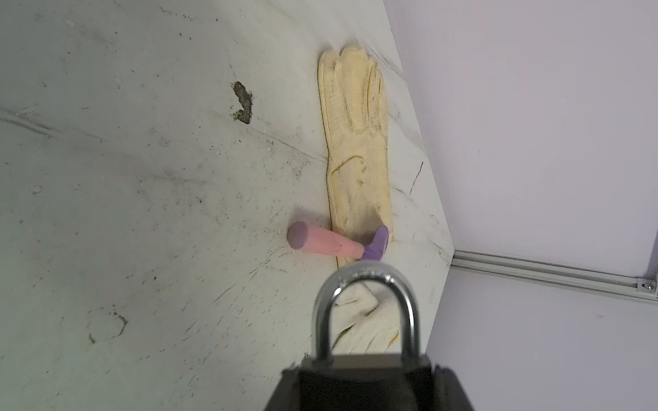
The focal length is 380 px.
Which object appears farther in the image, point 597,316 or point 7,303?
point 597,316

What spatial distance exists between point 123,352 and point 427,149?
1.769 ft

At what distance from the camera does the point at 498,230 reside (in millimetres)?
743

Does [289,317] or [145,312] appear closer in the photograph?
[145,312]

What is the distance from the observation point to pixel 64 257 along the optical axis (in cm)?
22.7

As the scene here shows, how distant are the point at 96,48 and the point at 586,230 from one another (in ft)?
2.39

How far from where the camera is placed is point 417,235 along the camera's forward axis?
641 millimetres

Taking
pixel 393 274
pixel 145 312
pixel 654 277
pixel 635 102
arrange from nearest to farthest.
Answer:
pixel 393 274 → pixel 145 312 → pixel 635 102 → pixel 654 277

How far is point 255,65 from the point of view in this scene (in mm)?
320

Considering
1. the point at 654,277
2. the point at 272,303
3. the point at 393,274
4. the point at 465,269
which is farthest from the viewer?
the point at 465,269

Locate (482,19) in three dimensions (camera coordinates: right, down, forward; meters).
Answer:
(0.198, -0.225, 0.458)

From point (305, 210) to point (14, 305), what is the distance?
227 millimetres

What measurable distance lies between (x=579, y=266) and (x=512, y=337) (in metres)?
0.19

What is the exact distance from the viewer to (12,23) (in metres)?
0.20

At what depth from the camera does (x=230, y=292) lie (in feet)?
1.06

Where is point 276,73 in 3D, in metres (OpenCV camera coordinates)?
(-0.045, -0.111, 0.340)

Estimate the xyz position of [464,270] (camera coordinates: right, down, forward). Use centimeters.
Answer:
(31.1, 13.6, 84.6)

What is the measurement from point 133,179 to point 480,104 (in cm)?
48.0

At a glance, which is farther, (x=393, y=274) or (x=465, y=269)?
(x=465, y=269)

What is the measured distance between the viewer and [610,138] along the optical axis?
49.2 centimetres

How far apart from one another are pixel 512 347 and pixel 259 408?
54.6cm

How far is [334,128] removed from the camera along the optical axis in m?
0.41

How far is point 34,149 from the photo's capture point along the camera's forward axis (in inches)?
8.28
